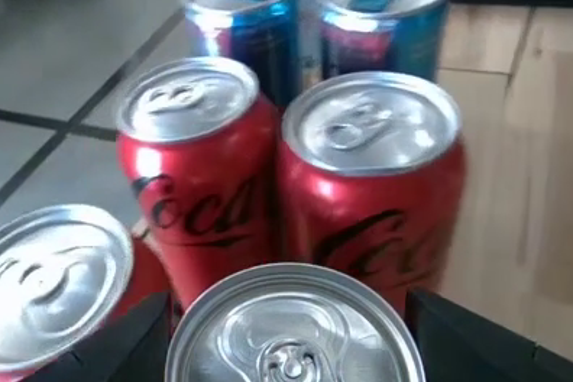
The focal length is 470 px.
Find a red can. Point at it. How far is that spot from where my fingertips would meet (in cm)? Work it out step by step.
Where the fingertips would meet: pixel (289, 315), depth ≈ 11.0 cm
Red can: pixel (374, 151), depth ≈ 14.0 cm
Ahead = object depth − fingertip depth = 14.0 − 11.0 = 3.0 cm
Right of the fingertips ≈ 2.8 cm
Down from the fingertips ≈ -4.4 cm
Straight-line distance = √(ahead² + right² + down²) = √(3.0² + 2.8² + (-4.4)²) = 6.0 cm
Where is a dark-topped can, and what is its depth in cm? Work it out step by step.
Pixel: (238, 2)
Opposite edges: (195, 40), (297, 37)
Apparent span = √((297 − 195)² + (40 − 37)²) = 102 px
True span ≈ 4.5 cm
Distance from the camera = focal length × true span ÷ apparent span = 470 × 4.5 ÷ 102 = 20.7 cm
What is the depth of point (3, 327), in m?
0.116
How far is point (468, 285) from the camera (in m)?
0.294
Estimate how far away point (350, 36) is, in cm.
18.8
